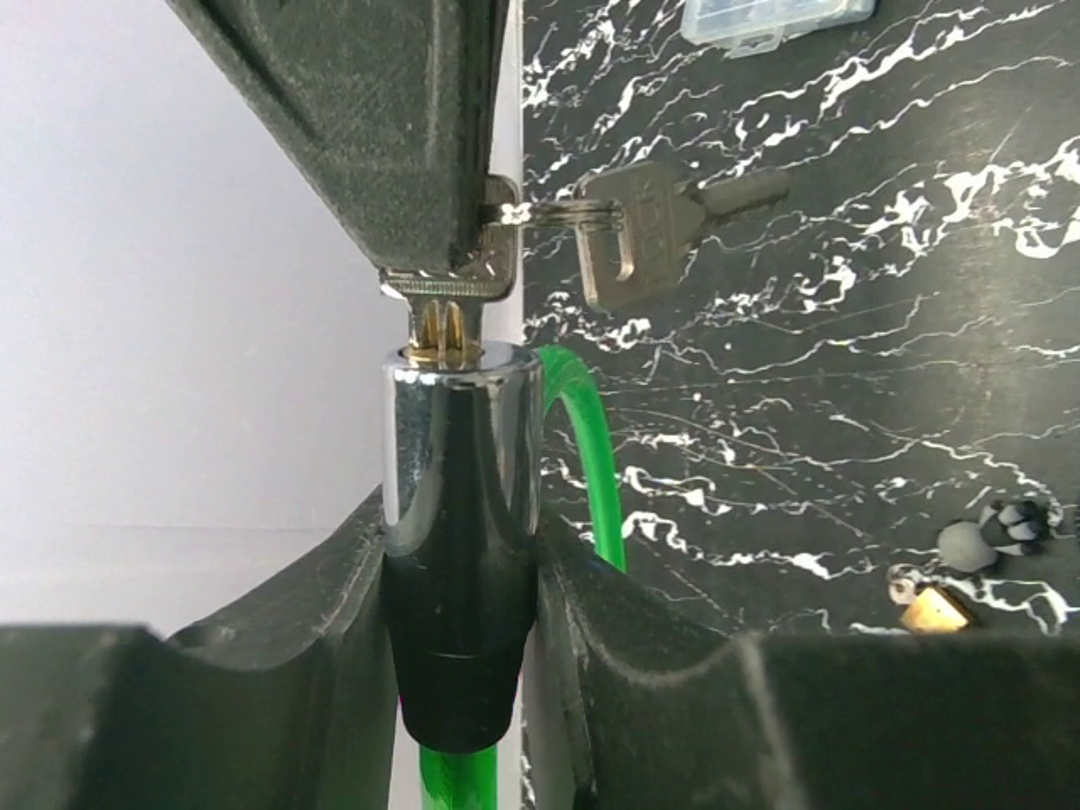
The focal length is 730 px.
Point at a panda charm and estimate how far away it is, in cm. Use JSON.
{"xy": [1008, 532], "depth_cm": 37.6}
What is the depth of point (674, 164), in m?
0.611
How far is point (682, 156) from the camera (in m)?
0.604
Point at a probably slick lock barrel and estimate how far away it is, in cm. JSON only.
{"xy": [461, 414], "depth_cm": 9.1}
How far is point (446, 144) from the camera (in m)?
0.082
